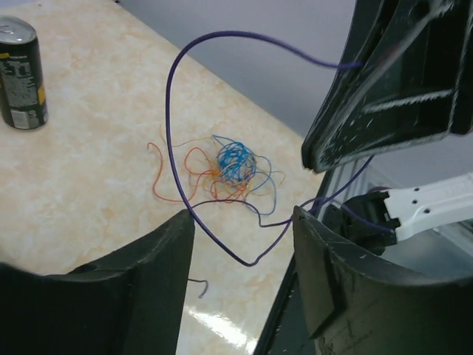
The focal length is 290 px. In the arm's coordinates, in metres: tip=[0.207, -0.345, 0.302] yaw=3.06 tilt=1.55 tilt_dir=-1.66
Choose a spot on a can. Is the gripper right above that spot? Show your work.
Can: pixel (24, 107)
Going straight down, the gripper lands at: (155, 326)
Error right in the image ~ -0.233 m
Error up in the image ~ 0.234 m
Image right, in the arm's axes = (cos(yaw), sin(yaw)) = (cos(3.06), sin(3.06)) = (-0.997, 0.082)
Image up, in the arm's axes = (-sin(yaw), cos(yaw)) = (-0.082, -0.997)
Move = error right * image right + error up * image up = -0.233 * (-0.997, 0.082) + 0.234 * (-0.082, -0.997) = (0.213, -0.252) m
New position = tip + move = (0.207, -0.345) + (0.213, -0.252) = (0.420, -0.597) m
Distance to move = sqrt(0.213**2 + (-0.252)**2) = 0.330 m
Lined up (within 0.02 m)? 0.330 >= 0.02, so no
